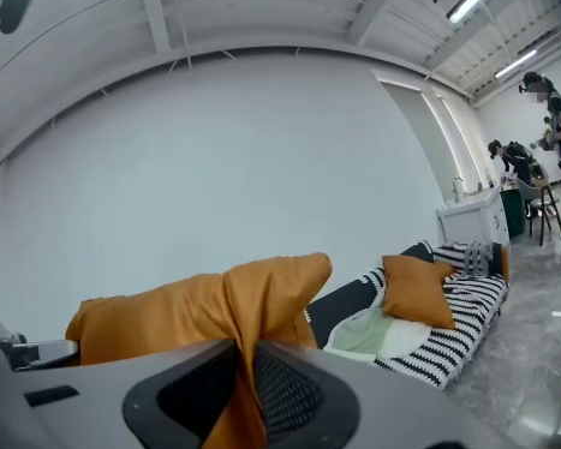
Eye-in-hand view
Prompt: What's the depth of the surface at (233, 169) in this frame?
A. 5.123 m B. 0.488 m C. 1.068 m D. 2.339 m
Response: C. 1.068 m

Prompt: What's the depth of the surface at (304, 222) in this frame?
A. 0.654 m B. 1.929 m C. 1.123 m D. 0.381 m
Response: C. 1.123 m

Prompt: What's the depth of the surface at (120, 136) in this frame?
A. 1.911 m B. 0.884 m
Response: B. 0.884 m

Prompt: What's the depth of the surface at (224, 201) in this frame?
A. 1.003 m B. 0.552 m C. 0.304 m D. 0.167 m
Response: A. 1.003 m

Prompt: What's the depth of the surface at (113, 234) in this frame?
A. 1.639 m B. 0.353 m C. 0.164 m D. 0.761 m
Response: D. 0.761 m

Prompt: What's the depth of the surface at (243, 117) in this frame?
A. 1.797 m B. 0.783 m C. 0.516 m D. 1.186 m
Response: D. 1.186 m

